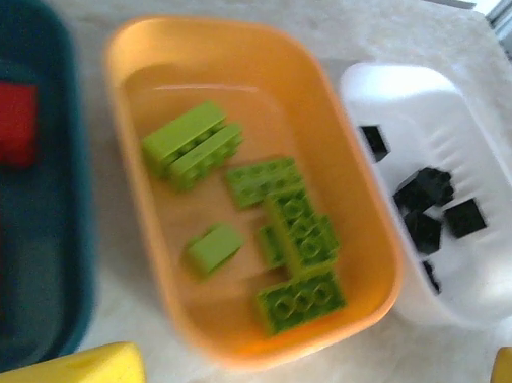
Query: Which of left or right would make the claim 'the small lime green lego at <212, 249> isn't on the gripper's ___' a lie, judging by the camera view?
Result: left
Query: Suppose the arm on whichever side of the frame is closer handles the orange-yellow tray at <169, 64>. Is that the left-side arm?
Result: yes
